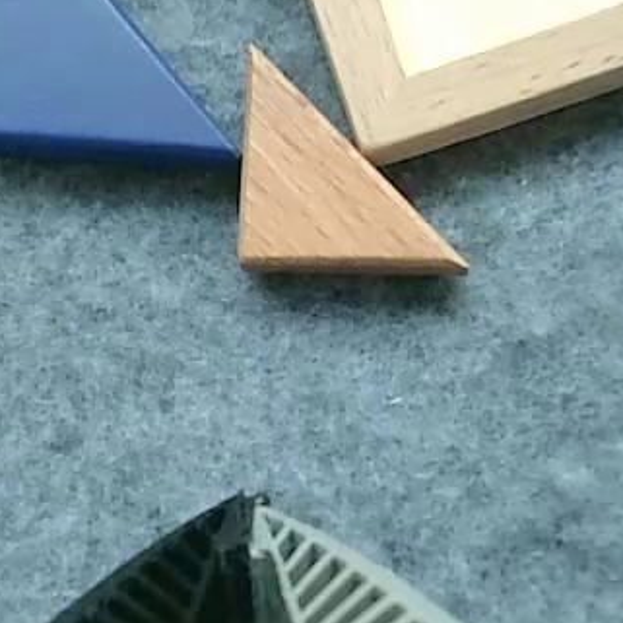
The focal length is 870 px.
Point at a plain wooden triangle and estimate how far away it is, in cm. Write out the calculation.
Location: (317, 195)
Opposite edges: (248, 267), (361, 155)
Size in the image = √((361 - 248)² + (267 - 155)²) = 159 px
Real size ≈ 2.3 cm
Distance = focal length · real size / size in the image = 870 · 2.3 / 159 = 12.6 cm
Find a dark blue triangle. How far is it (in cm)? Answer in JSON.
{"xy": [65, 55], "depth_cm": 13.7}
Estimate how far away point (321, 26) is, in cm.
13.3
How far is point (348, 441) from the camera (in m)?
0.14
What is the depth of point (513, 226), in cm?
13.5
